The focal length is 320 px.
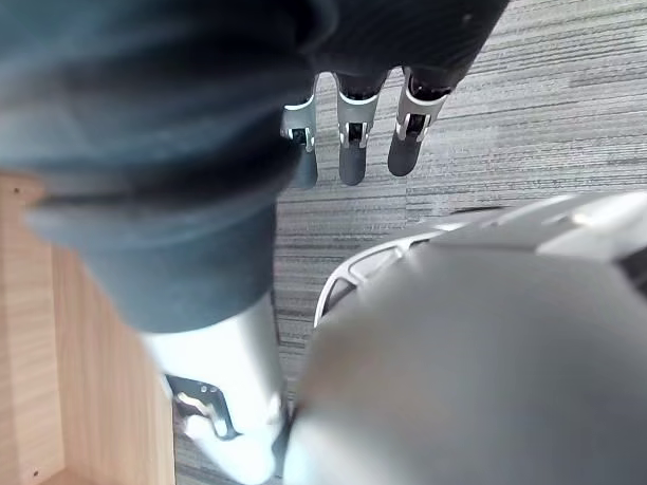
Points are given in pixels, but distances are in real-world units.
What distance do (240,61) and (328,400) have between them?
64 millimetres

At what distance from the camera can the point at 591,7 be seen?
18.47 inches

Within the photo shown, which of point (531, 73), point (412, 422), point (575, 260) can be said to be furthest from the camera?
point (531, 73)

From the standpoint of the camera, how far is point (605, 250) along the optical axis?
13.5 cm

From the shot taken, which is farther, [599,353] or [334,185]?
[334,185]

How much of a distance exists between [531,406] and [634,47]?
24.85 inches

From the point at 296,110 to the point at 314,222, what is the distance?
1.692 feet

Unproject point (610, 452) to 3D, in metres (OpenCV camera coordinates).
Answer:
(0.056, 0.041, 0.061)

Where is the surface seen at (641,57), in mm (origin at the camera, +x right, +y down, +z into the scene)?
(444, -259, 453)

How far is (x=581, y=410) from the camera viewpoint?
2.66 inches

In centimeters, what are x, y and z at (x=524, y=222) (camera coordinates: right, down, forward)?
(10.7, -1.1, 17.5)

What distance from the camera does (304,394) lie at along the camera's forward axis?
70 millimetres

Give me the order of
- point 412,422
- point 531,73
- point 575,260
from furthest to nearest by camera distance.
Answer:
point 531,73, point 575,260, point 412,422

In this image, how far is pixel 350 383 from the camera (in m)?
0.070

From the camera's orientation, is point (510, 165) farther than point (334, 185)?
No

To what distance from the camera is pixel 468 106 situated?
53.0cm

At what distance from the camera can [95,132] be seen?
0.041 m

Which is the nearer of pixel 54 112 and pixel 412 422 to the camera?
pixel 54 112

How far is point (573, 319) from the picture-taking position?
9.2 cm

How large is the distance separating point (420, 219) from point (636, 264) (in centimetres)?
44.2

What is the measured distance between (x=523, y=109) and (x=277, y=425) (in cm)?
59.3

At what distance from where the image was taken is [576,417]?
66 millimetres

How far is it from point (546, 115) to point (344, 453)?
0.593 m
